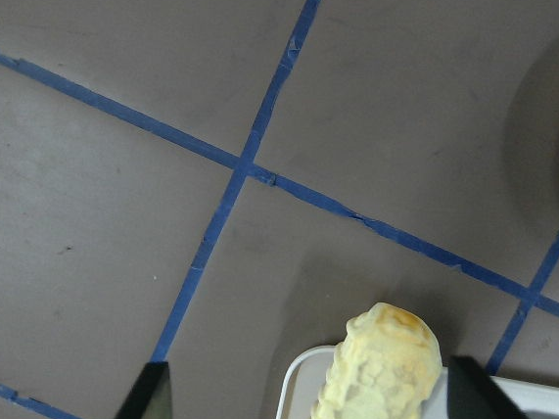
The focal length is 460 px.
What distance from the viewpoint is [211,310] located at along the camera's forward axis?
34.4cm

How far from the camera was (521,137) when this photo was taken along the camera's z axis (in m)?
0.33

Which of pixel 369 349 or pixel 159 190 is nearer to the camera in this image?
pixel 369 349

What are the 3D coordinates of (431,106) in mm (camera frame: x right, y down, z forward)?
(108, -73, 325)

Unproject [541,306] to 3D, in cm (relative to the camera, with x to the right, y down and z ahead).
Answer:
(19.8, 7.4, 34.7)

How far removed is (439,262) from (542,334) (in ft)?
0.33

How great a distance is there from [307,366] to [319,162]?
156mm

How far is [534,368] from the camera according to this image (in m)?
0.35

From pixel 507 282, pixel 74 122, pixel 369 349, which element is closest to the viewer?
pixel 369 349

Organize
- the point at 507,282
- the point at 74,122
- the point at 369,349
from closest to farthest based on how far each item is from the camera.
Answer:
the point at 369,349 < the point at 74,122 < the point at 507,282

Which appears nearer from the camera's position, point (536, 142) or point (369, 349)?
point (369, 349)

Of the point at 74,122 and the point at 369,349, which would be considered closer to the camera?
the point at 369,349

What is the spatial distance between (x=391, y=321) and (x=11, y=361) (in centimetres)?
28.7

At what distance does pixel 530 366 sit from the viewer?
0.35m

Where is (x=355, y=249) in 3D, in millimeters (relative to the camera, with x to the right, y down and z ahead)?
(57, 29, 339)

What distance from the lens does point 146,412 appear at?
0.12 meters

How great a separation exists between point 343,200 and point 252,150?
2.98 inches

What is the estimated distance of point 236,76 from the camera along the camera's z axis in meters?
0.32

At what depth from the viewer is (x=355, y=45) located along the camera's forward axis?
0.32 m

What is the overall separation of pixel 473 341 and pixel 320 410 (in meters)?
0.13

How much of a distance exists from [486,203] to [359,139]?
0.10m

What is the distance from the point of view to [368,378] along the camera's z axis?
297 mm

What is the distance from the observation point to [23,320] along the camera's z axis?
343mm
